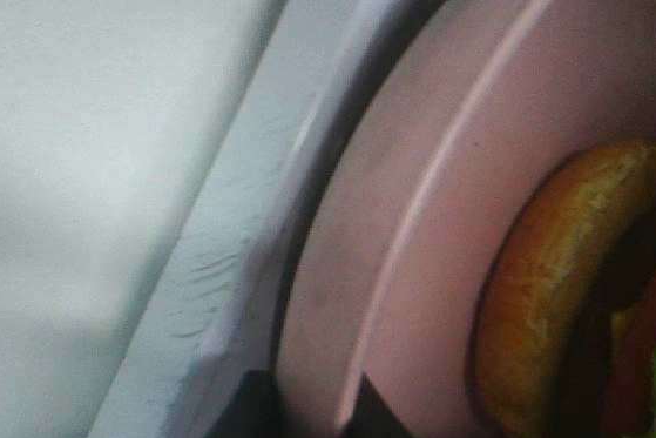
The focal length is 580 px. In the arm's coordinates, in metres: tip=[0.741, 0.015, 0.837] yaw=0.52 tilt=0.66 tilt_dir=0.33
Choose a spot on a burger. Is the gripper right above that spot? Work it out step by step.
Burger: at (555, 282)
Spot straight below the gripper: (228, 348)
Gap right in the image: about 0.093 m
Gap up in the image: about 0.001 m
Image right, in the arm's axes = (cos(yaw), sin(yaw)) = (cos(0.52), sin(0.52)) = (0.868, 0.497)
Image up, in the arm's axes = (-sin(yaw), cos(yaw)) = (-0.497, 0.868)
Move = gap right * image right + gap up * image up = 0.093 * (0.868, 0.497) + 0.001 * (-0.497, 0.868) = (0.080, 0.047) m
Goal = tip + move = (0.741, 0.015) + (0.080, 0.047) = (0.821, 0.062) m
Distance to move = sqrt(0.080^2 + 0.047^2) = 0.093 m
Lined up (within 0.02 m)? 0.093 >= 0.02, so no
